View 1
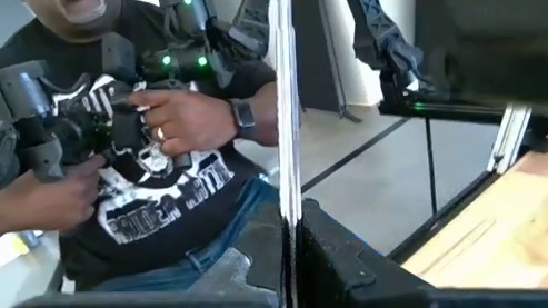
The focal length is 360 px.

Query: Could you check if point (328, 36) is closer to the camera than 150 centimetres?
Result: Nope
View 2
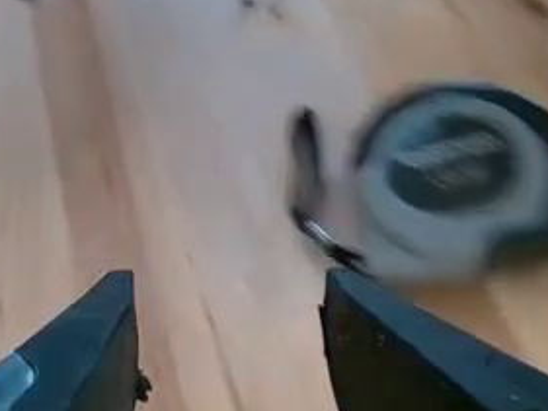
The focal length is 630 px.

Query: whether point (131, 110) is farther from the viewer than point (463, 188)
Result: Yep
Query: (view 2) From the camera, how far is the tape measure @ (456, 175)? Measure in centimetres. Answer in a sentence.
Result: The camera is separated from the tape measure @ (456, 175) by 19.4 centimetres.
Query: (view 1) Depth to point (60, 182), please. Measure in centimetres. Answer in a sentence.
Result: Point (60, 182) sits 47.7 centimetres from the camera.
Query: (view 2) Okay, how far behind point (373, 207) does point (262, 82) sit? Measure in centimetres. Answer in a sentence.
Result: The extra depth of point (262, 82) over point (373, 207) is 6.9 centimetres.
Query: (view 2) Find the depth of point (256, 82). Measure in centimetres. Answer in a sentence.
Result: The z-distance from the camera to point (256, 82) is 26.4 centimetres.
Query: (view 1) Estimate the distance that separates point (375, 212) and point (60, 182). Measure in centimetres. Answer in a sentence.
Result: The segment joining point (375, 212) and point (60, 182) has a length of 136.8 centimetres.
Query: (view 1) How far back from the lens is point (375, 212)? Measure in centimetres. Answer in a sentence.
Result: The depth of point (375, 212) is 160.9 centimetres.
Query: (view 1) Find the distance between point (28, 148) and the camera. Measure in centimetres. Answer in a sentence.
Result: Point (28, 148) sits 43.7 centimetres from the camera.
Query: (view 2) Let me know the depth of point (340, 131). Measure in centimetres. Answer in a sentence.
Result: Along the camera's viewing axis, point (340, 131) is 24.6 centimetres out.
